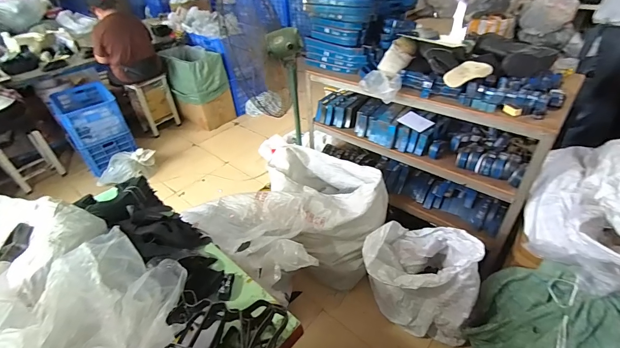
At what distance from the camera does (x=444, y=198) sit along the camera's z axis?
1560 millimetres

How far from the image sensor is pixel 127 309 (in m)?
0.69

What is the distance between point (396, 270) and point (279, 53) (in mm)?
1283

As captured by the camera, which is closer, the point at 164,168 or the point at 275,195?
the point at 275,195

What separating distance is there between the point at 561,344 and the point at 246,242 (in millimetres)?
1140

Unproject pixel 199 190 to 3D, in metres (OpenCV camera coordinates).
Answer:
(-0.879, 0.133, 2.534)

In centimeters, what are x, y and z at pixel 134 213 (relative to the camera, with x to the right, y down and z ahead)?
(-56.0, 12.8, 101.1)

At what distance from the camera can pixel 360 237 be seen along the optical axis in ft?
5.40

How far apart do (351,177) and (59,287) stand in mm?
1369

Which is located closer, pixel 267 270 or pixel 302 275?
pixel 267 270

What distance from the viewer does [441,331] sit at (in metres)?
1.45

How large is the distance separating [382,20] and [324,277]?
132.4 centimetres

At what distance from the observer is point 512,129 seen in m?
1.10

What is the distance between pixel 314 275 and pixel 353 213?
455 mm

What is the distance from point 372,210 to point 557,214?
27.46 inches

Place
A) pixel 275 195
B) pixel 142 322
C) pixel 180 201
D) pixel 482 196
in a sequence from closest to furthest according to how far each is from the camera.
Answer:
pixel 142 322
pixel 482 196
pixel 275 195
pixel 180 201

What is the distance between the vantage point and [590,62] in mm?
1593

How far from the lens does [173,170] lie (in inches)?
104.57

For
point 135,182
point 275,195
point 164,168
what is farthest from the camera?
point 164,168

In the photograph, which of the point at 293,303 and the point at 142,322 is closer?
the point at 142,322

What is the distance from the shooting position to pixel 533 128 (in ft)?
3.46

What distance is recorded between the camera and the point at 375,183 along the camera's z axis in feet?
4.77

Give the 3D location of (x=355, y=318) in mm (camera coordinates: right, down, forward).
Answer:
(237, 751, 1644)
